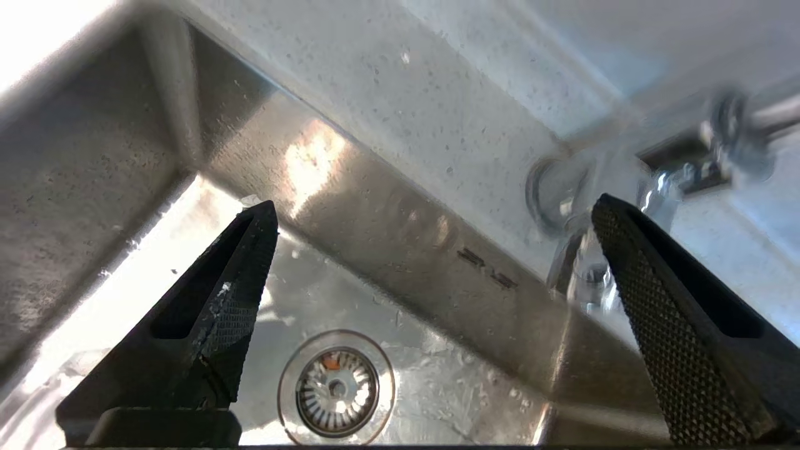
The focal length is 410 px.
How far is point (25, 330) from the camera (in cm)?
31.1
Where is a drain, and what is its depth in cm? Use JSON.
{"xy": [337, 380], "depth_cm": 40.3}
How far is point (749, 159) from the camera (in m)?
0.158
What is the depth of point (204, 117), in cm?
29.6
